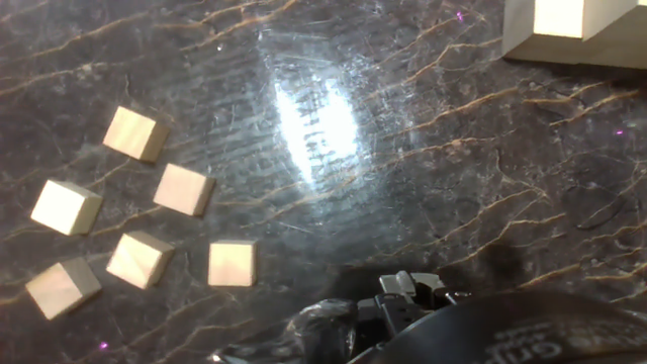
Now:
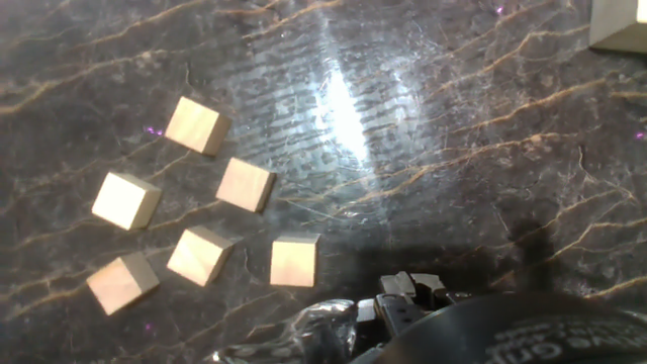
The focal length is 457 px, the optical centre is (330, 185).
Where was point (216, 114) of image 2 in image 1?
[153, 123]
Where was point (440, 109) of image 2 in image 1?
[368, 117]
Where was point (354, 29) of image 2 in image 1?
[286, 42]
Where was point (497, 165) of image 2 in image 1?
[422, 168]
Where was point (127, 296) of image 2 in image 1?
[68, 301]
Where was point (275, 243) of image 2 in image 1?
[213, 245]
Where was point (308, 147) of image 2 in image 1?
[246, 153]
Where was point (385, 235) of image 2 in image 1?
[321, 235]
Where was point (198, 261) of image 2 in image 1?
[137, 264]
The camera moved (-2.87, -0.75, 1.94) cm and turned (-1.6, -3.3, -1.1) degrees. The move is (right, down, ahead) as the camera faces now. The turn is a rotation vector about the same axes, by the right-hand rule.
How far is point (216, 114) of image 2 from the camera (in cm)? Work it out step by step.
Same point in image 1: (153, 123)
Lens distortion: small
Corrected for the turn = (153, 123) rotated by (1.6, 3.3, 1.1) degrees = (183, 108)
Disparity in x = 183 - 216 = -33 px
Pixels from centre = 183 - 330 = -147 px
Depth = (focal length * move right - pixels from centre * move ahead) / disparity = (457 * (-2.87) - (-147) * 1.94) / (-33) = (-1311.59 - (-285.18)) / (-33) = -1026.41 / (-33) = 31.1 cm
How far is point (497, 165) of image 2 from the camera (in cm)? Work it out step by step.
Same point in image 1: (422, 168)
Lens distortion: small
Corrected for the turn = (422, 168) rotated by (1.6, 3.3, 1.1) degrees = (450, 157)
Disparity in x = 450 - 497 = -47 px
Pixels from centre = 450 - 330 = 120 px
Depth = (focal length * move right - pixels from centre * move ahead) / disparity = (457 * (-2.87) - 120 * 1.94) / (-47) = (-1311.59 - 232.8) / (-47) = -1544.39 / (-47) = 32.9 cm
